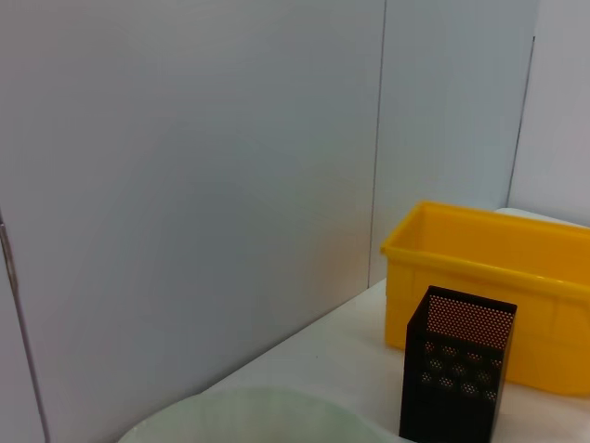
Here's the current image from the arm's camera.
Input: How far away from the viewer does pixel (470,77) sit (cm)?
Output: 76.6 cm.
Input: Tell me the distance from the viewpoint to pixel (429,38). I need it in cm.
Output: 66.5 cm.
Input: Which is farther away in this picture, pixel (513,115) or pixel (365,397)?
Output: Pixel (513,115).
Input: please estimate depth for pixel (504,282)
I need it in cm.
Output: 50.5 cm.
Input: What's the front-to-back distance from pixel (60,48) to pixel (498,52), relative to the camera (cm)?
Output: 45.0 cm.
